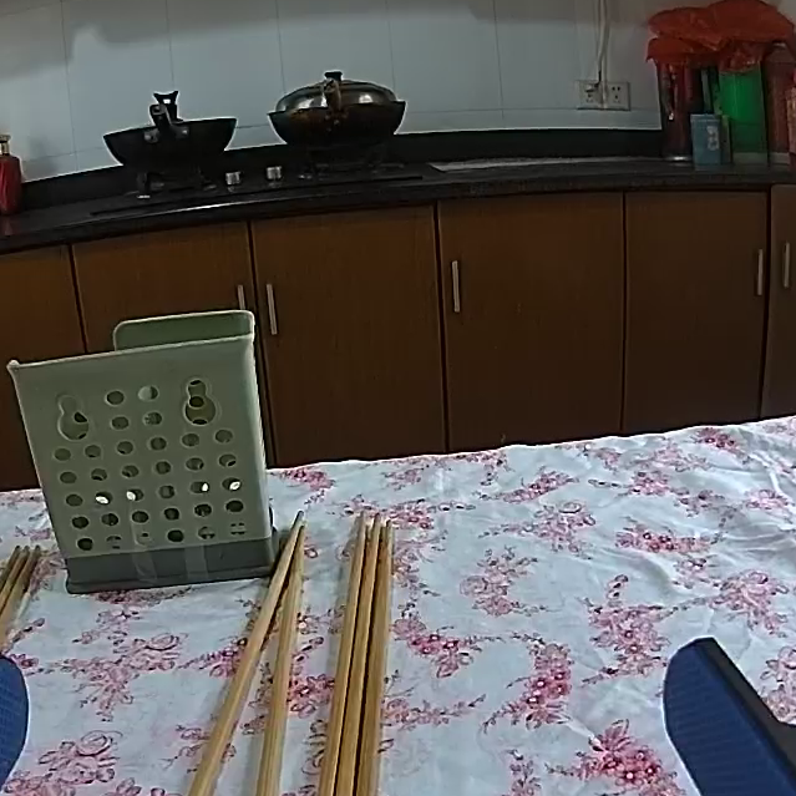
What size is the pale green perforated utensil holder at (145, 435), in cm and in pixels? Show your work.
Physical size ≈ 15.1 cm
Edges: (128, 320), (155, 585)
Size in pixels = √((155 - 128)² + (585 - 320)²) = 266 px
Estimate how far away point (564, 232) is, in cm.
149.1
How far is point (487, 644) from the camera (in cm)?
34.9
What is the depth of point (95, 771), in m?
0.285
